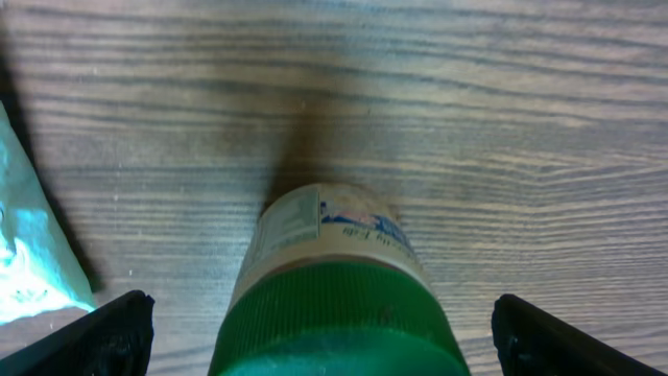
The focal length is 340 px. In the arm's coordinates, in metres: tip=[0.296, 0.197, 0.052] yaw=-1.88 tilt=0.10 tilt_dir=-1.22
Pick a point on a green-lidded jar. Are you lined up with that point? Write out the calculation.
Green-lidded jar: at (335, 312)
Going straight down, the gripper lands at: (320, 217)
Error right in the picture ≈ -0.001 m
Error up in the picture ≈ 0.016 m, after correcting for the viewing angle (in raw pixels, the point is below the landing spot)
Picture right, in the arm's axes = (cos(yaw), sin(yaw)) = (cos(-1.88), sin(-1.88)) = (-0.304, -0.953)
Picture up, in the arm's axes = (-sin(yaw), cos(yaw)) = (0.953, -0.304)
Move = error right × picture right + error up × picture up = -0.001 × (-0.304, -0.953) + 0.016 × (0.953, -0.304) = (0.016, -0.004) m
Goal = tip + move = (0.296, 0.197) + (0.016, -0.004) = (0.312, 0.193) m
Length of the move = √(0.016² + (-0.004)²) = 0.016 m
Lined up (within 0.02 m)? 0.016 < 0.02, so yes
